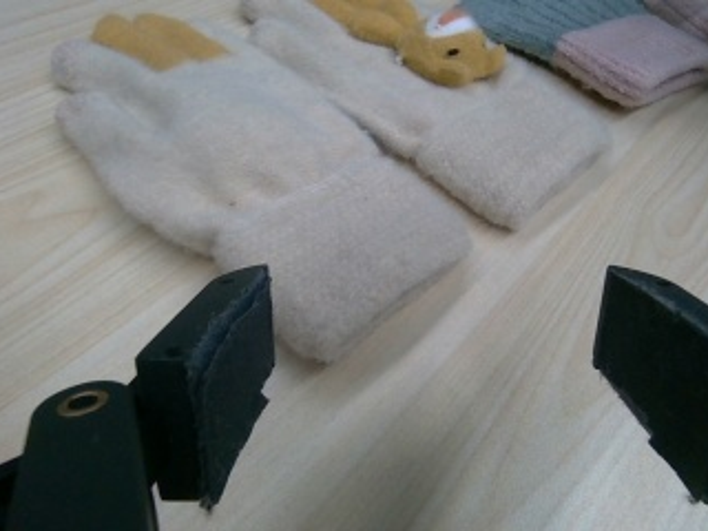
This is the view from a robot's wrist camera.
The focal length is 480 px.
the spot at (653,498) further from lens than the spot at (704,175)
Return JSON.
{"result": false}
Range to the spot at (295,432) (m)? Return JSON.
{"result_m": 0.139}
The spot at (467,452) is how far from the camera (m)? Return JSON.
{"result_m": 0.136}
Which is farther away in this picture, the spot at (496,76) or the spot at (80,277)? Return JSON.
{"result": "spot at (496,76)"}
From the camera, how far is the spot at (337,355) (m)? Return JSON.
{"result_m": 0.141}
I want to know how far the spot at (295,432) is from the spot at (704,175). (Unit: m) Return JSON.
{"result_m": 0.204}
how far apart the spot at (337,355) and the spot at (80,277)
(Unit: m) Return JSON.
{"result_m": 0.092}
